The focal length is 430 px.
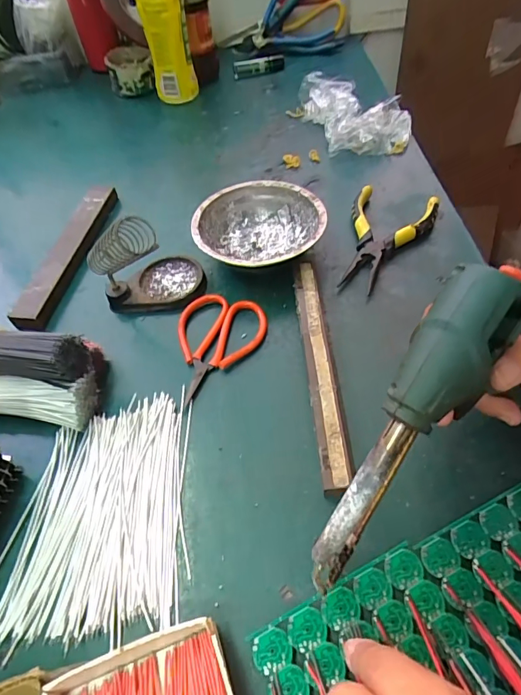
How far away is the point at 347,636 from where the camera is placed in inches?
9.50

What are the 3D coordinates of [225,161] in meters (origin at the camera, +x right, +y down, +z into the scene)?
(-0.044, -0.234, 0.545)

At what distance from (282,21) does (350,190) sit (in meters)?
0.30

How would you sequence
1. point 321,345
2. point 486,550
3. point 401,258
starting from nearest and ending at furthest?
point 486,550 < point 321,345 < point 401,258

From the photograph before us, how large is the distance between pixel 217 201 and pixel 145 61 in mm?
322

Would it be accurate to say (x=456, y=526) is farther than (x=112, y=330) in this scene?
No

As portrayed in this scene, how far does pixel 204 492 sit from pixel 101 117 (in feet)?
1.93

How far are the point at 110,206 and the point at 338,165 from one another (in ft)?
0.91

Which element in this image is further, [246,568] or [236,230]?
[236,230]

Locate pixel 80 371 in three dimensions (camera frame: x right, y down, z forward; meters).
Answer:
(-0.139, 0.018, 0.334)

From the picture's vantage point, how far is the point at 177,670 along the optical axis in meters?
0.24

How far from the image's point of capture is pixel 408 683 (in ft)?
0.58

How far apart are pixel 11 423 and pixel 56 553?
116 millimetres

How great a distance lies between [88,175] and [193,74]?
0.665 ft

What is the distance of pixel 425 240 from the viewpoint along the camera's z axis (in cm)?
43.4

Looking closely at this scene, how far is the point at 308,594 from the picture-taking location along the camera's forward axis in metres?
0.26

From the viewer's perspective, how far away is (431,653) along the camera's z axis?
23.2 cm

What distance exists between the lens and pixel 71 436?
1.110 feet

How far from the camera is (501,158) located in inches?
34.52

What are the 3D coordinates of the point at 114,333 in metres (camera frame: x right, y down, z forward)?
(-0.149, -0.015, 0.440)

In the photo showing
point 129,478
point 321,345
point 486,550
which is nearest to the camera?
point 486,550

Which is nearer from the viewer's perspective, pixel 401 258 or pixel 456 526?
pixel 456 526

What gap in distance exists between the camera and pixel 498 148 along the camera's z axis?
2.833 ft
